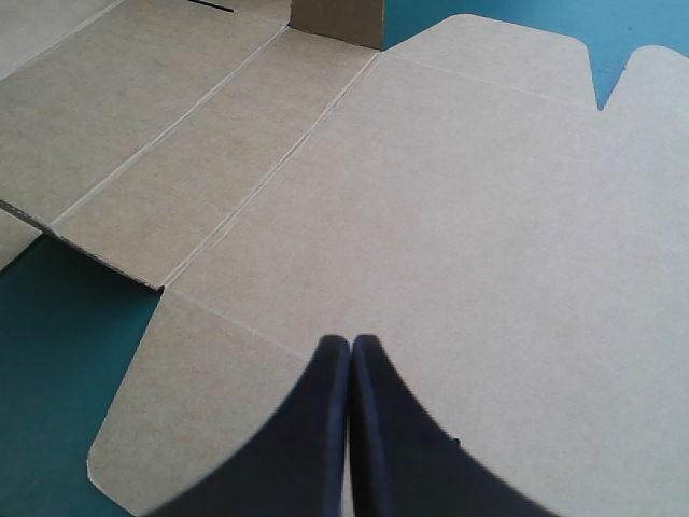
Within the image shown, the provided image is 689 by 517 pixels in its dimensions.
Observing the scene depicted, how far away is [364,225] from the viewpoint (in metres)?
0.338

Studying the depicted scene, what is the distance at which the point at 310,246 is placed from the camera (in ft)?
1.079

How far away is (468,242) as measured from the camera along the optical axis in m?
0.327

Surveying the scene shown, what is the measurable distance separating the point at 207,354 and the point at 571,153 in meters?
0.276

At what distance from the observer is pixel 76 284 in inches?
12.55

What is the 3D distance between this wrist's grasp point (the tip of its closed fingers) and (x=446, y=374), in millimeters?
165

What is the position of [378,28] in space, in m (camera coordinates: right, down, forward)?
(0.030, -0.174, 0.454)

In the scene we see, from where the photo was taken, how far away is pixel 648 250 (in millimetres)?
320

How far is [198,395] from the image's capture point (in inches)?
10.66

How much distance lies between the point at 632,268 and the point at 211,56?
364 millimetres

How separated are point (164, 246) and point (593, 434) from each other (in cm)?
25.8

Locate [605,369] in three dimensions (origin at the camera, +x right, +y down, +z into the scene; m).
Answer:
(0.134, 0.070, 0.274)

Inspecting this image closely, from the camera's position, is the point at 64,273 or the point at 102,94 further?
the point at 102,94

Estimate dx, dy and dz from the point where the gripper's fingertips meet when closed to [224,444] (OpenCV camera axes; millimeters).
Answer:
(-58, 68, 133)

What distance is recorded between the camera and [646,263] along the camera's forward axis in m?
0.314

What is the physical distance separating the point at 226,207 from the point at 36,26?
290 millimetres

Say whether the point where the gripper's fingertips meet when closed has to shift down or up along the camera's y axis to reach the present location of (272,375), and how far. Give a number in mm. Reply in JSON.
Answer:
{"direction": "down", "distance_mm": 41}

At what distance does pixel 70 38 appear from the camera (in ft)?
1.597

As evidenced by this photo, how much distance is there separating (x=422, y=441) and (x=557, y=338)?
0.764 ft

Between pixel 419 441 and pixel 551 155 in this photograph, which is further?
pixel 551 155

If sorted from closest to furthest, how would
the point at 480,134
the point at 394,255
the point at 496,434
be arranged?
the point at 496,434 → the point at 394,255 → the point at 480,134

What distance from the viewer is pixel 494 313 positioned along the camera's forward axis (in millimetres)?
296

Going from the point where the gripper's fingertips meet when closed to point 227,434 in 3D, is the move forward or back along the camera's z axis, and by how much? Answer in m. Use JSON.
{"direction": "forward", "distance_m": 0.136}

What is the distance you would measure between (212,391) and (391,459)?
21.8 cm

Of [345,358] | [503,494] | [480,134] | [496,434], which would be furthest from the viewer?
[480,134]

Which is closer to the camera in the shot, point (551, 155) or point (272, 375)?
point (272, 375)

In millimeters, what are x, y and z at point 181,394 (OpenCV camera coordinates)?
(-82, 82, 271)
